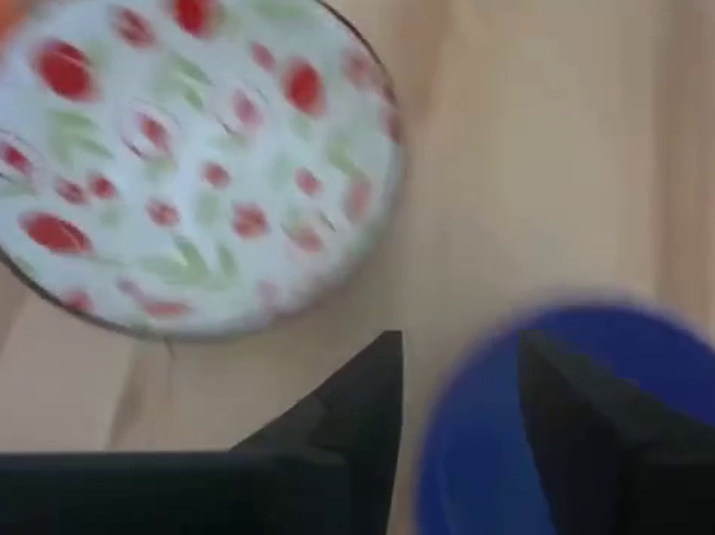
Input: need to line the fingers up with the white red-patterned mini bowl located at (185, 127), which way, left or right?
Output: left
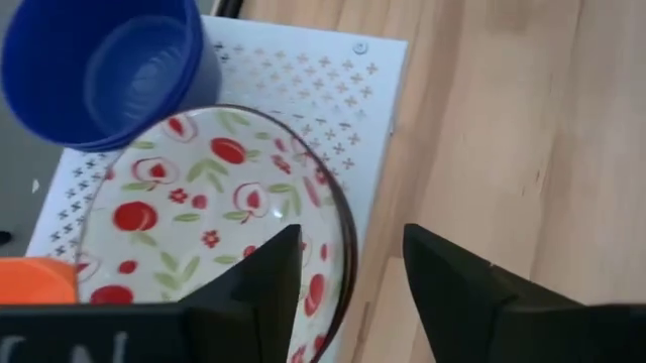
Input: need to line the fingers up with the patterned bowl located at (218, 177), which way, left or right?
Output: left
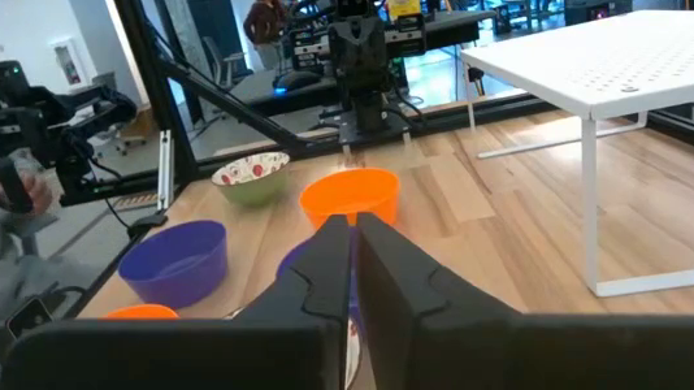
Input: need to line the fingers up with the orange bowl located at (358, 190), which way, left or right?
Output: right
